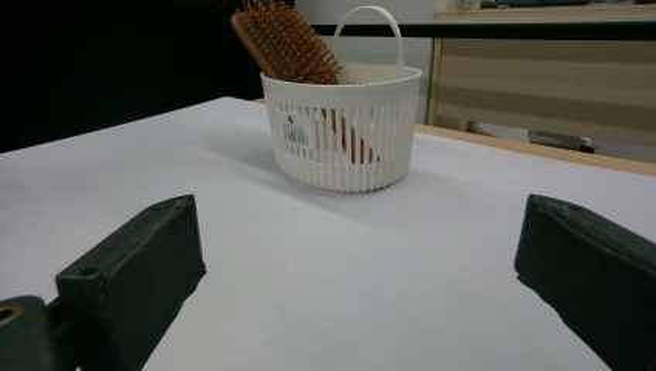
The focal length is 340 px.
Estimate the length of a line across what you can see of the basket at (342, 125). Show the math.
Actual size ≈ 14.1 cm
Edge pixels: (267, 115), (418, 89)
Size in pixels = sqrt((418 - 267)^2 + (115 - 89)^2) = 153 px
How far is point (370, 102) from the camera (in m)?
0.277
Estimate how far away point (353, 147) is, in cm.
29.4
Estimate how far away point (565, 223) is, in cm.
7.9
